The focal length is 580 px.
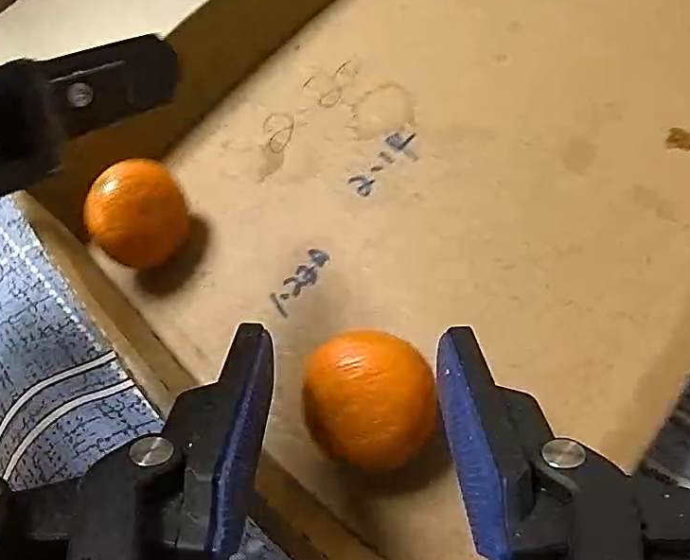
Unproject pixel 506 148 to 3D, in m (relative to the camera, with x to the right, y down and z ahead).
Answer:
(0.052, -0.041, 0.177)

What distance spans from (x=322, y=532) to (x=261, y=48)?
19.3 cm

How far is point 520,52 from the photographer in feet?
0.64

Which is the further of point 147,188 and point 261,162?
point 261,162

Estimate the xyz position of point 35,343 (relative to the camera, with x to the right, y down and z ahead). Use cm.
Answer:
(-10.8, 2.6, 18.4)

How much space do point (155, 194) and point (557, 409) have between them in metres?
0.13

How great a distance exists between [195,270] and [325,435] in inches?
3.23

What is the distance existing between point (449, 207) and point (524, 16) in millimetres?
96

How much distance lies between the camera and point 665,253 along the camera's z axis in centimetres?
14.7

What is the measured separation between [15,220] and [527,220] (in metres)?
0.21

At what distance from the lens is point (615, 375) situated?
136mm

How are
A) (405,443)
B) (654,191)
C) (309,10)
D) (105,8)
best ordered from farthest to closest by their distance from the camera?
(105,8) → (309,10) → (654,191) → (405,443)

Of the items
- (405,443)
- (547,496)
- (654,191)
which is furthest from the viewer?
(654,191)

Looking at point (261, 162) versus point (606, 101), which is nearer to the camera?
point (606, 101)

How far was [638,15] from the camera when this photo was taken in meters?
0.19

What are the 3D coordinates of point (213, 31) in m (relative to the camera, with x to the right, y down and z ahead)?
(-0.054, -0.099, 0.215)

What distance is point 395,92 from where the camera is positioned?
7.94 inches

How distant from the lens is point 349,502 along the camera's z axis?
0.459 feet

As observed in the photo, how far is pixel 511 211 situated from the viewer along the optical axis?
166mm

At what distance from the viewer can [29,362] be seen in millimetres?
177

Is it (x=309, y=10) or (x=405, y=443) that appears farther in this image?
(x=309, y=10)

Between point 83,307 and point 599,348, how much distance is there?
136 millimetres

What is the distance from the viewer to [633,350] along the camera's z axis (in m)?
0.14
